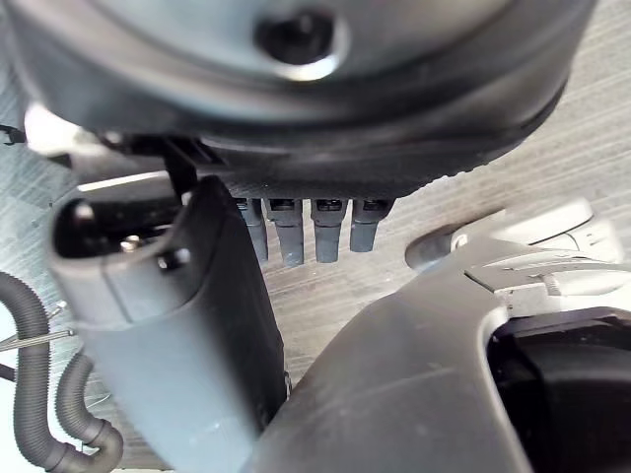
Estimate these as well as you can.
Could you tell me how far apart the surface at (449, 209) and the surface at (382, 266) really are?
[A] 17.3 centimeters
[B] 11.9 centimeters
A
For the surface at (543, 204) and the surface at (189, 292), which is farther from the camera?
[A] the surface at (543, 204)
[B] the surface at (189, 292)
A
How far apart are the surface at (367, 388) and the surface at (543, 204) in real space, point to point?
[A] 432.5 centimeters
[B] 221.5 centimeters
[C] 58.1 centimeters
[D] 113.5 centimeters
C
If you measured from the camera, would the surface at (312, 304) or the surface at (449, 209) be closer?
[A] the surface at (449, 209)
[B] the surface at (312, 304)
A
how far the surface at (189, 292) from the surface at (390, 315)
[A] 6.7 centimeters
[B] 3.3 centimeters
A
Need depth of the surface at (382, 266) from the camera.
[A] 24.6 centimeters
[B] 39.4 centimeters
[C] 101.2 centimeters
[D] 63.2 centimeters
D
